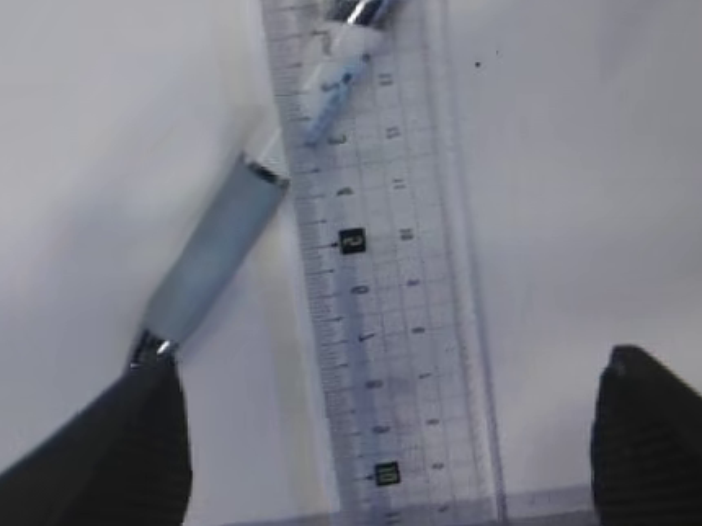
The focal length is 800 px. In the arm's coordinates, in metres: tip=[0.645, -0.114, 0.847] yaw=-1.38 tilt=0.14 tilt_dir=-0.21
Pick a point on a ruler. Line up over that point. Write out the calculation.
Ruler: pixel (379, 190)
Where the gripper would land: (372, 270)
Error right in the picture ≈ 0.002 m
Error up in the picture ≈ 0.016 m
Picture right, in the arm's axes = (cos(yaw), sin(yaw)) = (cos(-1.38), sin(-1.38)) = (0.190, -0.982)
Picture up, in the arm's axes = (-sin(yaw), cos(yaw)) = (0.982, 0.190)
Move = error right * picture right + error up * picture up = 0.002 * (0.190, -0.982) + 0.016 * (0.982, 0.190) = (0.016, 0.001) m
New position = tip + move = (0.645, -0.114) + (0.016, 0.001) = (0.661, -0.113) m
Distance to move = sqrt(0.016^2 + 0.001^2) = 0.016 m
Lined up before the move (within 0.02 m)? 0.016 < 0.02, so yes
